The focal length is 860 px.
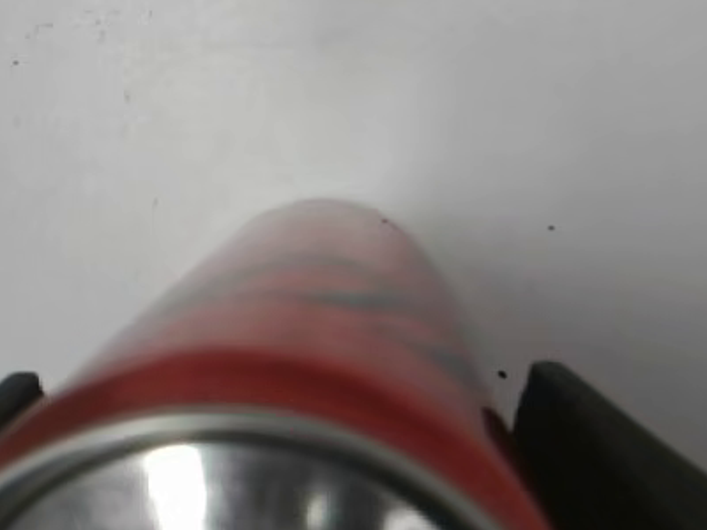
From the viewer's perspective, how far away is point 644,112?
0.196m

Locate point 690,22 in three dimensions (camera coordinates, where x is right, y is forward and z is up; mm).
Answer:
(72, 193, 52)

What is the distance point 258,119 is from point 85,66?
1.65 inches

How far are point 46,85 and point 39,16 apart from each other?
1.5 cm

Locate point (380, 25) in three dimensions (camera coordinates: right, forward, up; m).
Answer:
(0.006, 0.194, 0.053)

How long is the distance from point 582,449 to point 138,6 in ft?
0.470

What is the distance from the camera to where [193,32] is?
0.195 metres

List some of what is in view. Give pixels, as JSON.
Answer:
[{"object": "cola", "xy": [319, 329]}]

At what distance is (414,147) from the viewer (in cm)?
19.8

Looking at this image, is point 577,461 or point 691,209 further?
point 691,209

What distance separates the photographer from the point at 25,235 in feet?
0.666

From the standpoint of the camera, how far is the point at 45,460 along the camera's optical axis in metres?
0.070

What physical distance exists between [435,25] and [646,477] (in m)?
0.127

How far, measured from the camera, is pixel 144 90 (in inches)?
7.76

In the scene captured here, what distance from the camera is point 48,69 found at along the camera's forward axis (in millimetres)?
197

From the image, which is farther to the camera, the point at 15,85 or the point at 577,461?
the point at 15,85

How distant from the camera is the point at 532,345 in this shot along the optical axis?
204 millimetres
